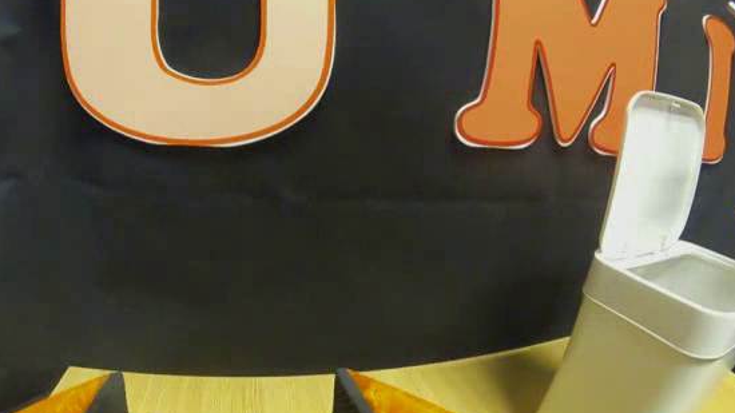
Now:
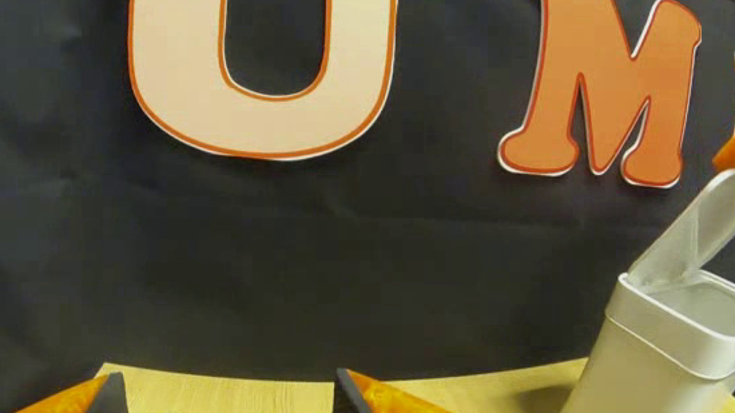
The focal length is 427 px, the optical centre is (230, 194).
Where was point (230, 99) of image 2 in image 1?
[167, 86]
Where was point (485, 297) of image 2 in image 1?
[454, 279]
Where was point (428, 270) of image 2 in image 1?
[390, 254]
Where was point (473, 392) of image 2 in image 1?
[453, 381]
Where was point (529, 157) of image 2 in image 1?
[489, 129]
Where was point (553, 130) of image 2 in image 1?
[513, 100]
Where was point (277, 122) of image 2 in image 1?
[216, 106]
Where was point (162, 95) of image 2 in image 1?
[97, 86]
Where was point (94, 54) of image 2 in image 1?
[30, 49]
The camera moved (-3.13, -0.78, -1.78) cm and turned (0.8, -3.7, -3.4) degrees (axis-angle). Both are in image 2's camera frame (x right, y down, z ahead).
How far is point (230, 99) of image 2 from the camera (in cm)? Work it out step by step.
In image 1: (167, 86)
Lens distortion: too large to triangulate
Depth by eye: about 46.3 cm
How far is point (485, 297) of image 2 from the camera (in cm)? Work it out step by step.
In image 1: (454, 279)
Lens distortion: too large to triangulate
Depth by eye: about 52.7 cm
